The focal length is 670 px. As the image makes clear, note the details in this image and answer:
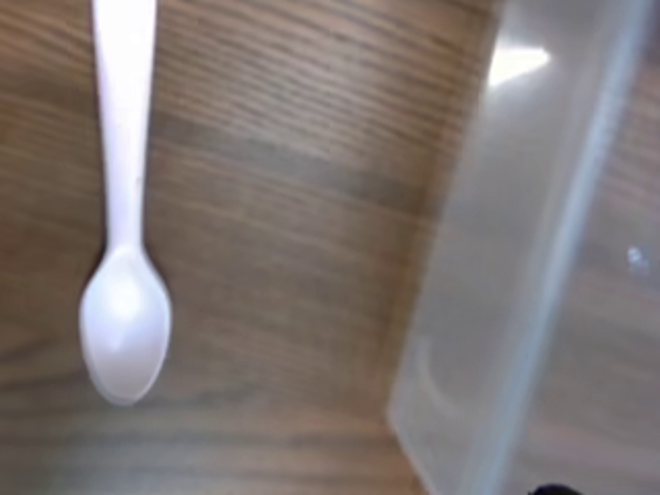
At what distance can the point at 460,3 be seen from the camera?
0.26 meters

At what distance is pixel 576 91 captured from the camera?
0.27 m

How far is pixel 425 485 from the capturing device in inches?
11.11

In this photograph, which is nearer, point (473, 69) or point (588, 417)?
point (473, 69)

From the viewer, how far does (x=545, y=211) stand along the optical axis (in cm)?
27.5

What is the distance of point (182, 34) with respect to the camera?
23.4cm

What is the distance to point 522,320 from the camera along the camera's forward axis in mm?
279

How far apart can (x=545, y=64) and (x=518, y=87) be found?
1.2 cm

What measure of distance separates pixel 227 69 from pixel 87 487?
17.0 centimetres

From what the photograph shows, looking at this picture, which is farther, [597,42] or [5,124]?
[597,42]

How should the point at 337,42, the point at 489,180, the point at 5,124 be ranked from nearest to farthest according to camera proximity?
the point at 5,124
the point at 337,42
the point at 489,180

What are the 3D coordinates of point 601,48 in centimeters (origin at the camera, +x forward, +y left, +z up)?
(27.0, -9.7, 7.3)

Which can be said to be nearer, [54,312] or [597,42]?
[54,312]

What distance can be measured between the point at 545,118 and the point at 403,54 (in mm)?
59

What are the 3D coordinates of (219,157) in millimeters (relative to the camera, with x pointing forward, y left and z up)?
(243, 41, 33)

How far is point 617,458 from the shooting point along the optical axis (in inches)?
11.73

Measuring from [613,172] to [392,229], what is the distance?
0.284 ft

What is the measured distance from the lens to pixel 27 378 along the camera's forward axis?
239 millimetres

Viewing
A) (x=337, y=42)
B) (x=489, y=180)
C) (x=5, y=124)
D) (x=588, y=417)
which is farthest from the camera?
(x=588, y=417)

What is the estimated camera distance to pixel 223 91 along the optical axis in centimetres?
24.1

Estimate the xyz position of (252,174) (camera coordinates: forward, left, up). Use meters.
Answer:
(0.247, 0.029, 0.027)

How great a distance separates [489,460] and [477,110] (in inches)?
5.33

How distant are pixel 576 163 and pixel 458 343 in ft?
0.26
